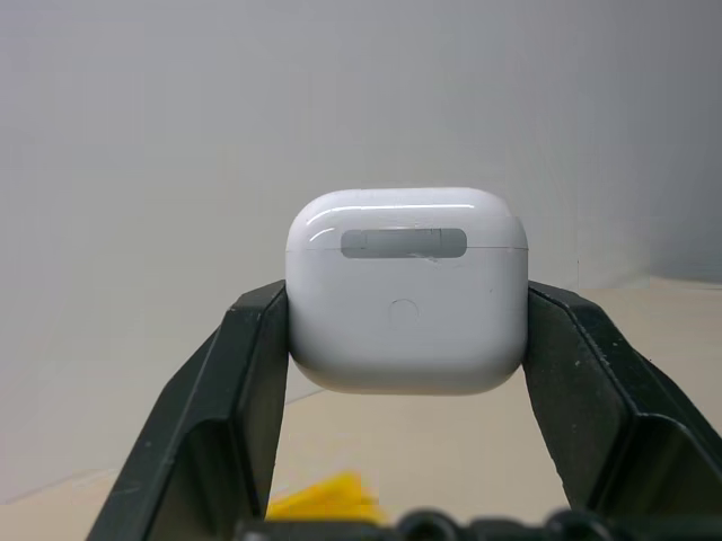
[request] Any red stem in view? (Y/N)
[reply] N
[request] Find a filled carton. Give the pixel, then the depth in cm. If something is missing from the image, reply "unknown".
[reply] unknown
